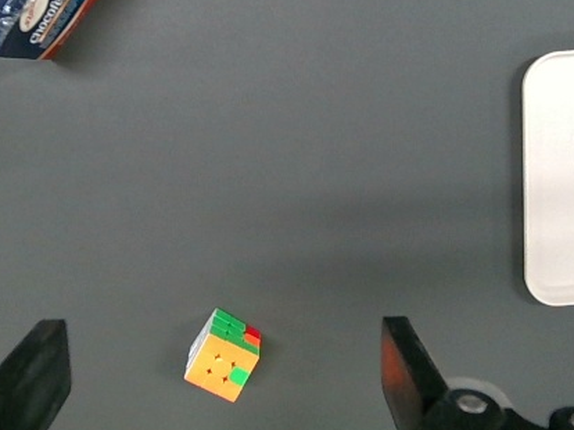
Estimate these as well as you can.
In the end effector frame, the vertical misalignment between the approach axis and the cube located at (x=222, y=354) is 207mm down.
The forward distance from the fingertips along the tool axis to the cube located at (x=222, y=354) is 330mm.
